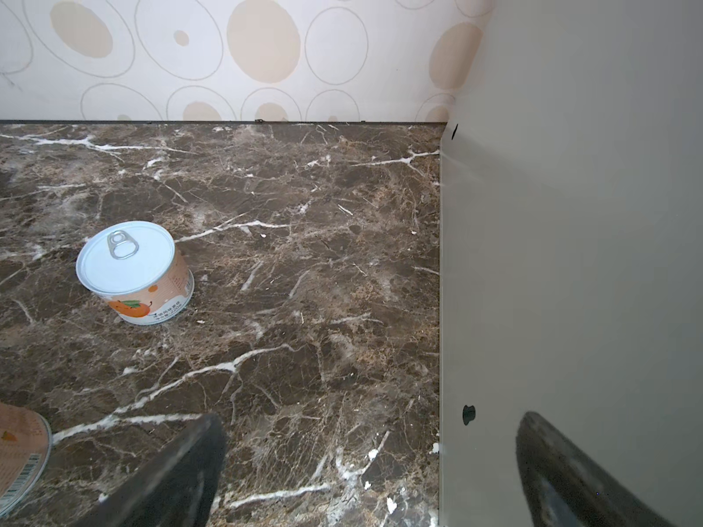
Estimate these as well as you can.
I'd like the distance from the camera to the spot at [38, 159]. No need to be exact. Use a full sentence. The distance between the lens and the spot at [38, 159] is 403 mm.
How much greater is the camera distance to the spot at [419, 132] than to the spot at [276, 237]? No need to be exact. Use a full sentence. Measured from the camera, the spot at [419, 132] sits behind the spot at [276, 237] by 168 mm.
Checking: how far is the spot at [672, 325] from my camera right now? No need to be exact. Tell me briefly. The depth of the spot at [672, 325] is 110 mm.
